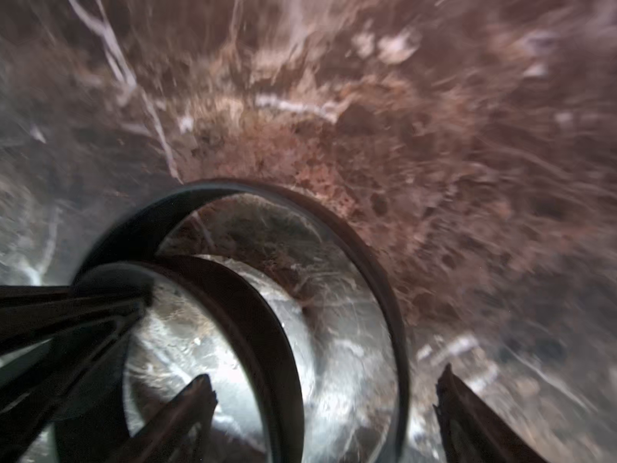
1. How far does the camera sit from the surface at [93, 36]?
Around 15.1 cm.
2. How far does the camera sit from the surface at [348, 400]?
Around 13.0 cm.
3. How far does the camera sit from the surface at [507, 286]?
Around 10.9 cm.
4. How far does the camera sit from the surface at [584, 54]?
Around 9.8 cm.
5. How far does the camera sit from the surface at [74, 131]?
Around 15.8 cm.
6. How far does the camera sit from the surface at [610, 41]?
Around 9.5 cm.
